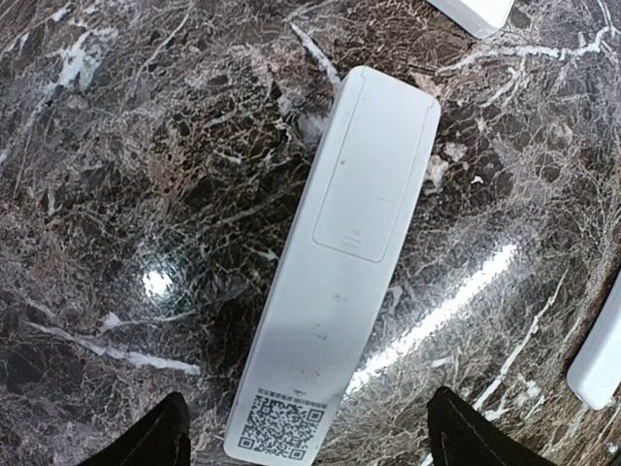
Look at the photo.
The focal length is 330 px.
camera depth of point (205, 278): 12.0 centimeters
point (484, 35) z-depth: 11.8 centimeters
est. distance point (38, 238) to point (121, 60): 8.3 centimeters
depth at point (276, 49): 11.7 centimeters
